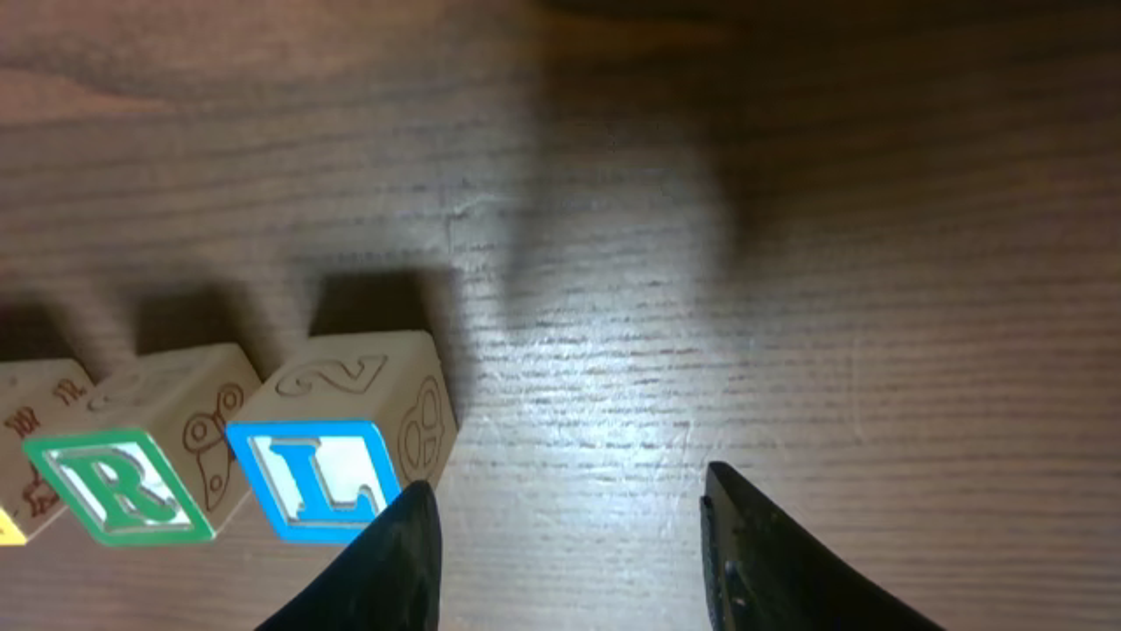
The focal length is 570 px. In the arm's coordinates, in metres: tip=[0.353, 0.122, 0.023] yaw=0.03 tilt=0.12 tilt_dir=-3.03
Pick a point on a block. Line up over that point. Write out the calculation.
Block: pixel (344, 430)
Where the gripper would land: (574, 405)
Gap right in the picture ≈ -0.037 m
Gap up in the picture ≈ 0.012 m (as if seen from straight overhead; perspective puts the point's pixel below the landing spot)
Picture right, in the arm's axes = (cos(yaw), sin(yaw)) = (cos(0.03), sin(0.03)) = (1.000, 0.030)
Picture up, in the arm's axes = (-sin(yaw), cos(yaw)) = (-0.030, 1.000)
Move = gap right * picture right + gap up * picture up = -0.037 * (1.000, 0.030) + 0.012 * (-0.030, 1.000) = (-0.037, 0.011) m
Goal = tip + move = (0.353, 0.122) + (-0.037, 0.011) = (0.316, 0.133) m
Length of the move = sqrt((-0.037)^2 + 0.011^2) = 0.039 m
Lined up before the move (within 0.02 m)? 0.039 >= 0.02, so no
